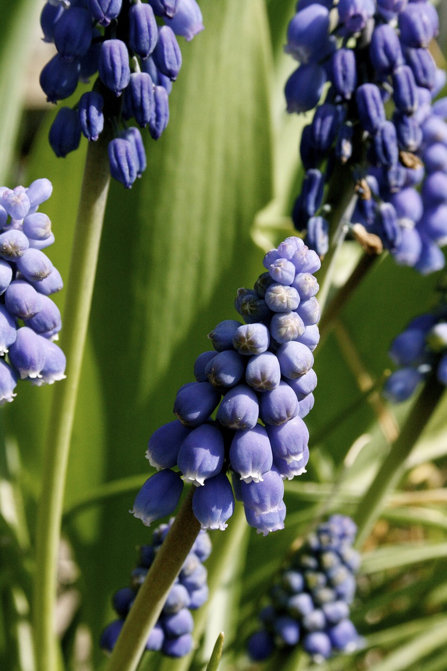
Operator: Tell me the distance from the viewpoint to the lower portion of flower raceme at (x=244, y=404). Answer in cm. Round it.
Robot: 12
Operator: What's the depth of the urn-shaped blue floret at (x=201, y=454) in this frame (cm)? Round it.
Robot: 12
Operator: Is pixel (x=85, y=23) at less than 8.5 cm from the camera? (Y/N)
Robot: N.
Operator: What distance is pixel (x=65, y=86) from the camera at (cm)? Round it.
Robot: 16
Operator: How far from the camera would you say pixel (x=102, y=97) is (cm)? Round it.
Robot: 15
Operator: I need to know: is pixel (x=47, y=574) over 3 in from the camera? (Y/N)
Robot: Y.
